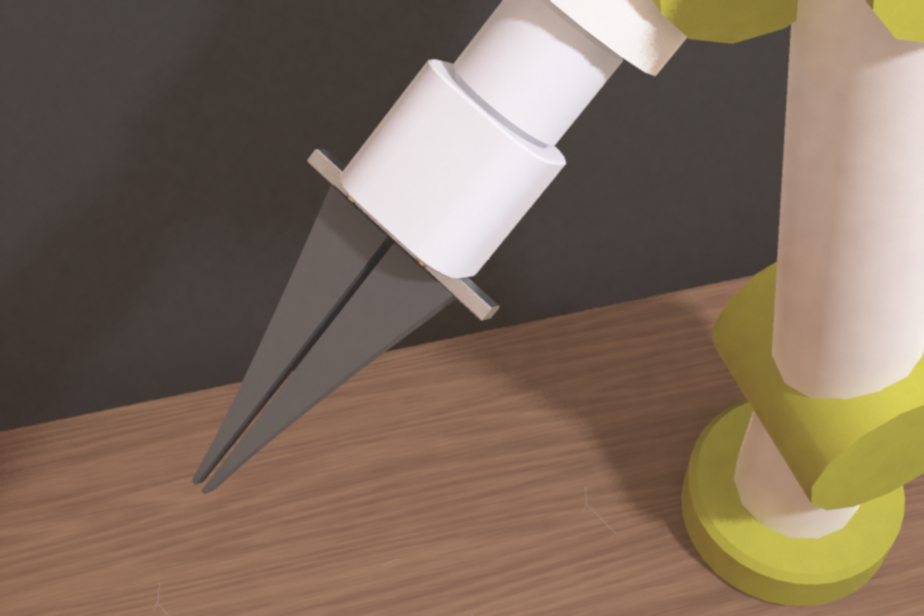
Q: Need depth of the point at (739, 422) from the camera. Use a full sentence.
A: The camera is separated from the point at (739, 422) by 85.2 cm.
Q: Determine the distance from the point at (705, 612) to the point at (840, 241). Use a full sentence.
A: The vector from the point at (705, 612) to the point at (840, 241) has a length of 30.1 cm.
Q: What's the extra depth of the point at (776, 306) beyond the point at (324, 219)? Use a full sentence.
A: Along the optical axis, the point at (776, 306) is offset behind the point at (324, 219) by 12.8 cm.
Q: Let me check the distance from the point at (739, 422) to the point at (743, 590). Use a full sentence.
A: Taking depth into account, the point at (739, 422) and the point at (743, 590) are 9.2 cm apart.
Q: Checking: how far is the point at (743, 590) from my camera right now? Use a full sentence.
A: The point at (743, 590) is at a depth of 82.6 cm.
Q: What's farther from the viewpoint: the point at (840, 241) or the point at (705, 612)? Use a full sentence.
A: Measured from the camera, the farther of the point at (840, 241) and the point at (705, 612) is the point at (705, 612).
Q: Need depth of the point at (222, 200) from the camera. Use a full sentence.
A: The point at (222, 200) has a depth from the camera of 85.7 cm.
Q: dist the point at (324, 219) to the point at (776, 306)? Use a full sentence.
A: The 3D distance between the point at (324, 219) and the point at (776, 306) comes to 23.0 cm.
